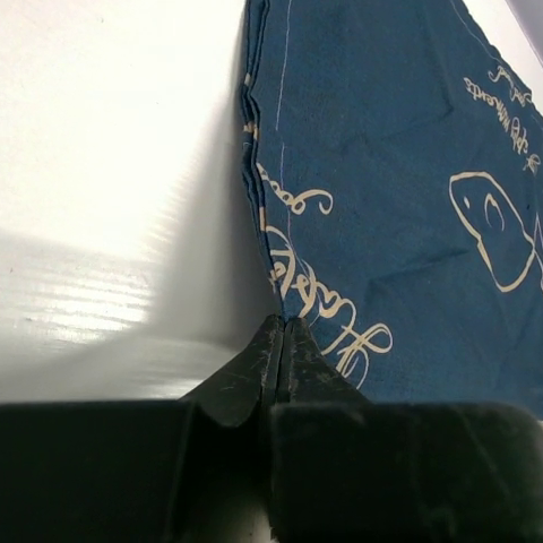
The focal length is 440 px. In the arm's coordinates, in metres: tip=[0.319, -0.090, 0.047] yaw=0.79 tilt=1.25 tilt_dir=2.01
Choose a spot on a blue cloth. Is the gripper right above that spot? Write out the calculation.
Blue cloth: pixel (398, 174)
Going straight down, the gripper lands at: (225, 332)
Offset right in the image: about 0.121 m
Offset up in the image: about 0.105 m
Image right, in the arm's axes = (cos(yaw), sin(yaw)) = (cos(0.79), sin(0.79)) = (0.704, 0.710)
Image up, in the arm's axes = (-sin(yaw), cos(yaw)) = (-0.710, 0.704)
Move = offset right * image right + offset up * image up = 0.121 * (0.704, 0.710) + 0.105 * (-0.710, 0.704) = (0.011, 0.160) m
New position = tip + move = (0.319, -0.090) + (0.011, 0.160) = (0.330, 0.070) m
Length of the move = sqrt(0.011^2 + 0.160^2) = 0.160 m
Lined up (within 0.02 m)? 0.160 >= 0.02, so no
